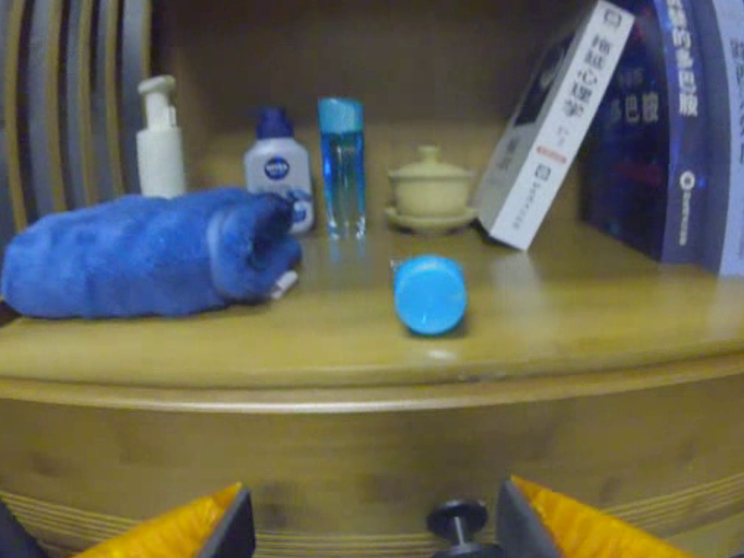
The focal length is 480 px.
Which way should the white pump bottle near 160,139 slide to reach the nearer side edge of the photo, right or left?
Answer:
left
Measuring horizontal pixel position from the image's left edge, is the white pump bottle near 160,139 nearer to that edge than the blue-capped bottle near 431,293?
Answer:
yes
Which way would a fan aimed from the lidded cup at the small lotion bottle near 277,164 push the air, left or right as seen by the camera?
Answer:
left
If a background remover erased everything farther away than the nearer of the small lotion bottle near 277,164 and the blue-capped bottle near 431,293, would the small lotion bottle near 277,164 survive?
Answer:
no
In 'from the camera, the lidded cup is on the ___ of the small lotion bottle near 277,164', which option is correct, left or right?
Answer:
right
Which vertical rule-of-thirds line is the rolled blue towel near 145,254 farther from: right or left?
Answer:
right
